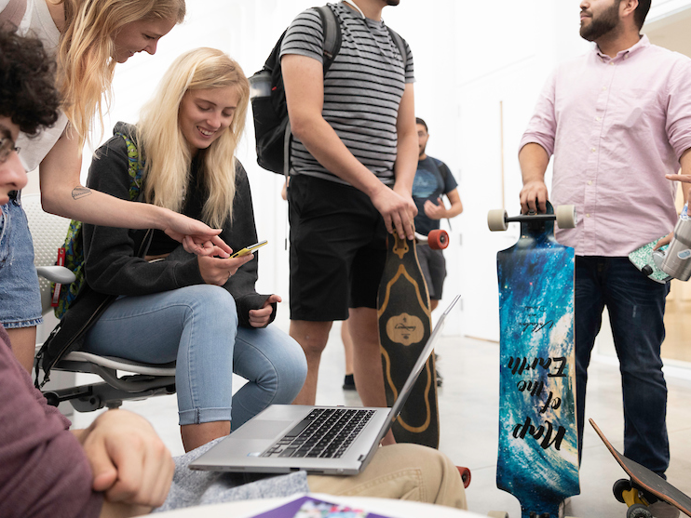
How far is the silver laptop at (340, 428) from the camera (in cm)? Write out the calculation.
Edge pixels: (190, 464), (448, 312)
Actual size ≈ 43.2 cm
Size in pixels = √((448 - 190)² + (464 - 312)²) = 299 px
Focal length ≈ 680 px
Distance = focal length × actual size / size in pixels = 680 × 43.2 / 299 = 98.2 cm
